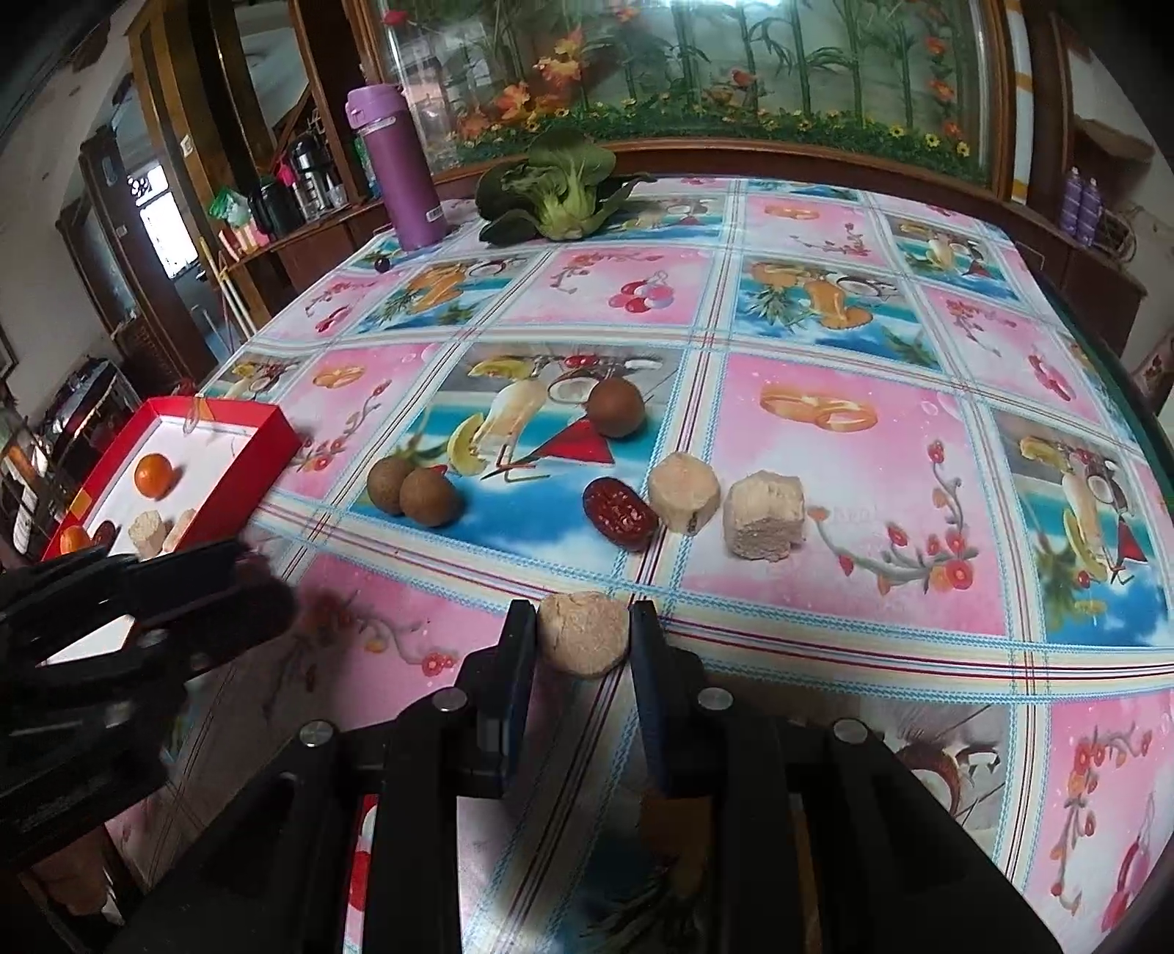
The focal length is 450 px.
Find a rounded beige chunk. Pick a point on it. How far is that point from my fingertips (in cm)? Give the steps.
Where the fingertips would meet: pixel (585, 620), depth ~ 12.9 cm
Rounded beige chunk: pixel (584, 635), depth ~ 11.4 cm
Forward = object depth - fingertip depth = 11.4 - 12.9 = -1.5 cm
Right of the fingertips ~ 0.0 cm
Down from the fingertips ~ 0.0 cm
Distance = sqrt(forward**2 + right**2 + down**2) = sqrt((-1.5)**2 + 0.0**2 + 0.0**2) = 1.5 cm
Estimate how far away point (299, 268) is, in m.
1.291
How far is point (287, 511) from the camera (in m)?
0.193
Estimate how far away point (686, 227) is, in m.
0.343
